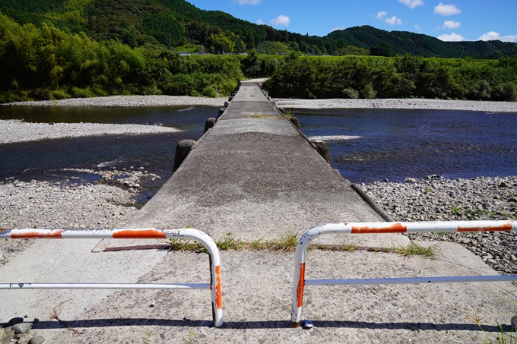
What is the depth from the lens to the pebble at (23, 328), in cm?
194.4
